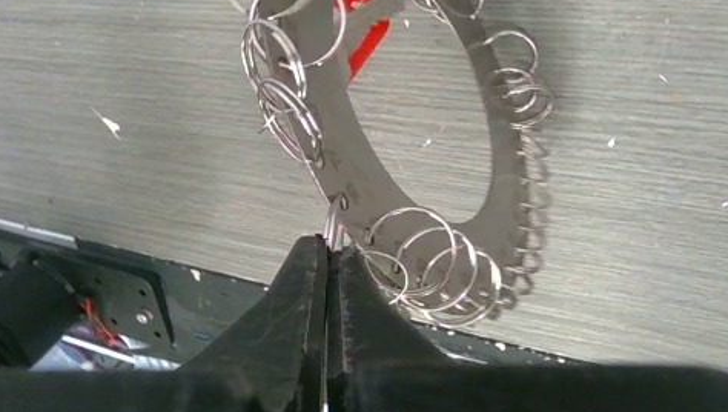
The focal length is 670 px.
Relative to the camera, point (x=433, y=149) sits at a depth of 12 in.
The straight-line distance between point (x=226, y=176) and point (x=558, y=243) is 7 in.
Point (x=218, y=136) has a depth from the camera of 14 in.
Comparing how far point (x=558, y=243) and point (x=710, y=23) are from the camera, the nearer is point (x=710, y=23).
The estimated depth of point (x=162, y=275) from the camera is 18 in.
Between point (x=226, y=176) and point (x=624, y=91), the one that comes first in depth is point (x=624, y=91).
